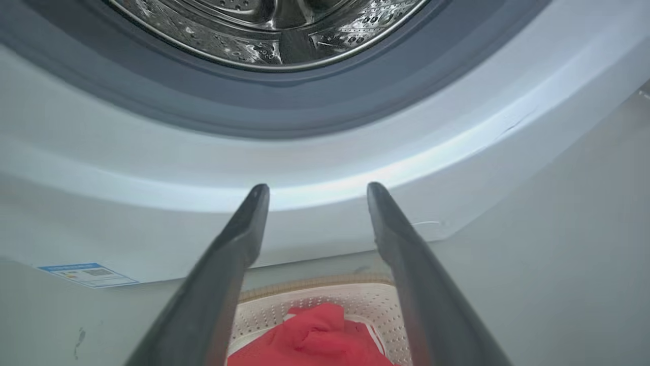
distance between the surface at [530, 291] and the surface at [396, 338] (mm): 317
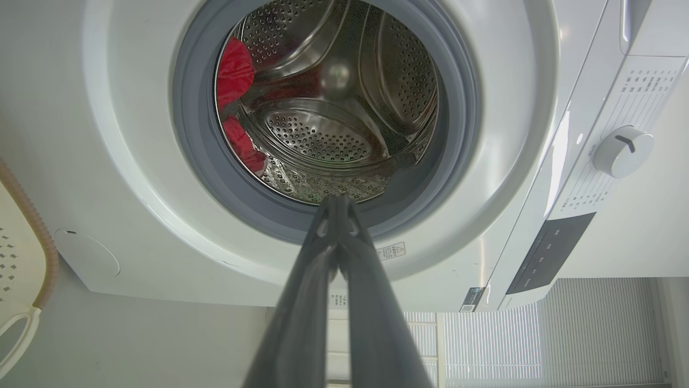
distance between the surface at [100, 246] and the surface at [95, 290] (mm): 147
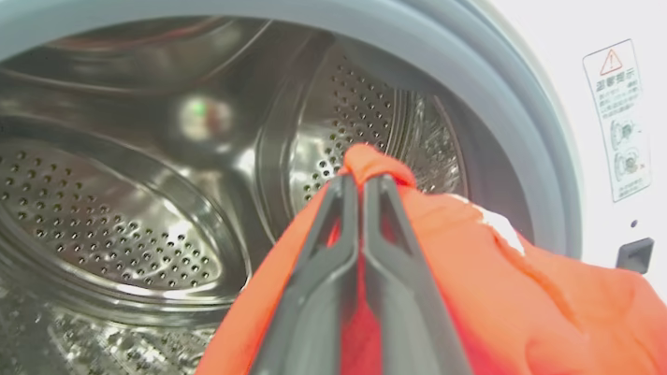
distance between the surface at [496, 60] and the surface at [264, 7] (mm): 83
